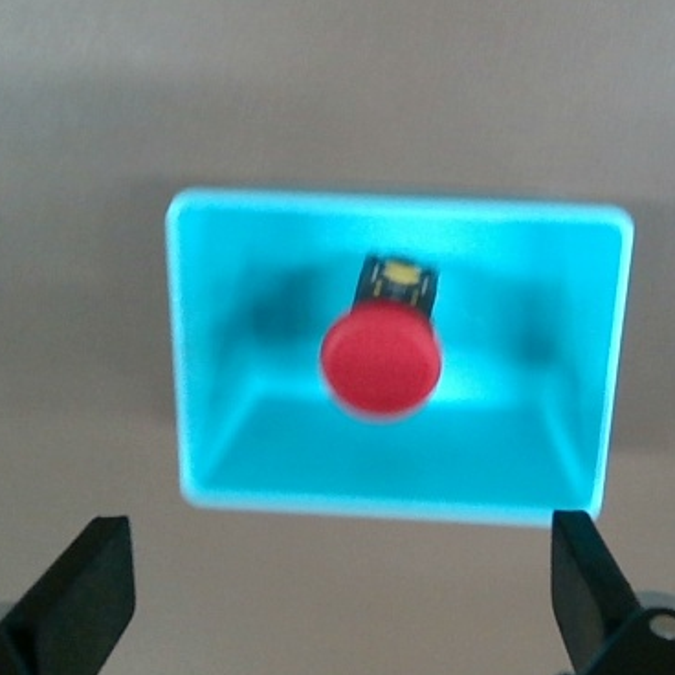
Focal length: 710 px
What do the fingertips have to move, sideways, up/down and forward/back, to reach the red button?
Right: 0.6 centimeters / up: 2.9 centimeters / forward: 5.8 centimeters
